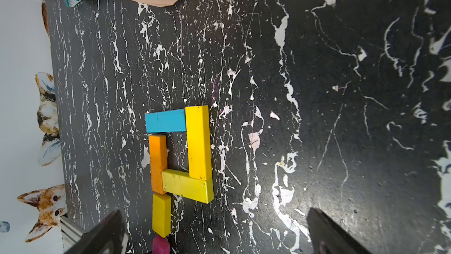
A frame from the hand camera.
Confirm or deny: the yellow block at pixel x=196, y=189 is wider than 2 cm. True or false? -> True
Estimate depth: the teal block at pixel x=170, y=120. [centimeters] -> Estimated at 27.5 cm.
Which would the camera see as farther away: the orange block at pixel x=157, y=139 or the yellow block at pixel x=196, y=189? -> The orange block is more distant.
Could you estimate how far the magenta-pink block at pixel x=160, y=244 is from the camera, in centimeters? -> 30.0 cm from the camera.
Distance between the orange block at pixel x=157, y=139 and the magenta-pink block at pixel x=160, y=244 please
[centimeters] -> Around 15.7 cm.
